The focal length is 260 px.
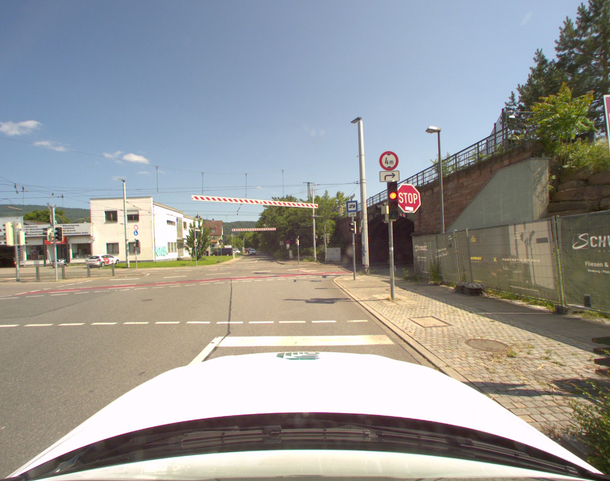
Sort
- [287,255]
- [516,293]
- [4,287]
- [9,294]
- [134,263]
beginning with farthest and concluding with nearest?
[287,255], [134,263], [4,287], [9,294], [516,293]

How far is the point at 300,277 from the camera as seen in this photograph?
1616 centimetres

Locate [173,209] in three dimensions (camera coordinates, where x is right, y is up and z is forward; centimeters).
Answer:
(-2093, 483, 4141)

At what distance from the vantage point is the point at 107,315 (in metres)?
6.32

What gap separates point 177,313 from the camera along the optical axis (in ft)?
21.0

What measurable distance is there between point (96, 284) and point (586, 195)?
22023 mm

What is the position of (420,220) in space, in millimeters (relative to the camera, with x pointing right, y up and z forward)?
(8141, 1406, 19297)

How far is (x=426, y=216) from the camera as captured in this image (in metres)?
18.5

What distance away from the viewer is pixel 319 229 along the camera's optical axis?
36728mm

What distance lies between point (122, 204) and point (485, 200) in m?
39.3

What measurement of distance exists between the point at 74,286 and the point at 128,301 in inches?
285

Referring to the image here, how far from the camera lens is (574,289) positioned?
5418 mm

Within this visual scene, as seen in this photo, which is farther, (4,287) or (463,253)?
(4,287)

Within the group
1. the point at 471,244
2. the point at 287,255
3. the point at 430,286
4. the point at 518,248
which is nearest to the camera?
the point at 518,248

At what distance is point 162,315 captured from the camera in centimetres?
626

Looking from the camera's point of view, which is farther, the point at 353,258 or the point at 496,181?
the point at 353,258

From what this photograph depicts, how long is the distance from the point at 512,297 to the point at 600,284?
8.04 feet

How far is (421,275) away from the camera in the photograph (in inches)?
486

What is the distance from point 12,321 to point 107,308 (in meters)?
1.87

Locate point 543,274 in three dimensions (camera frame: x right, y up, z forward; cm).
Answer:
(523, -76, 603)

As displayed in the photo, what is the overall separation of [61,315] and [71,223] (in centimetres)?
3674

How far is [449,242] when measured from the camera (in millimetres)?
9606

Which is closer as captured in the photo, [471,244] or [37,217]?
[471,244]
